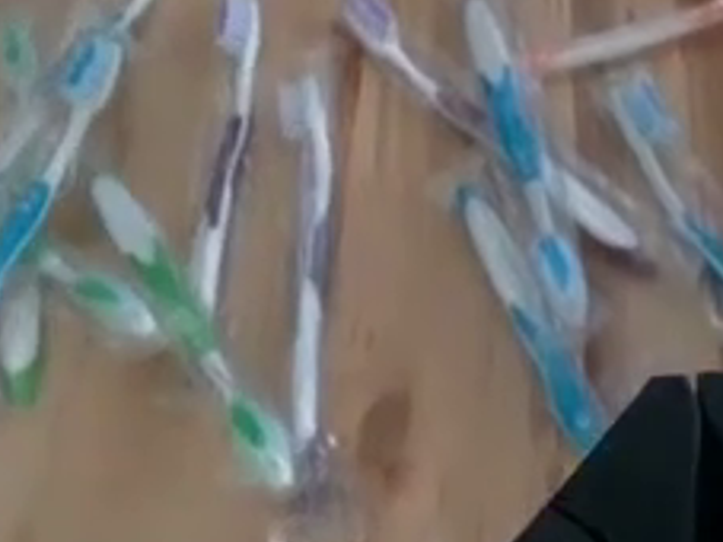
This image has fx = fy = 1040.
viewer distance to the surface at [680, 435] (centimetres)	8.4
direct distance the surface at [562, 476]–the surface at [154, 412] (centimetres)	13.8
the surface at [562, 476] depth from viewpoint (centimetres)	31.0
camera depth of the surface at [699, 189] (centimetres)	35.2
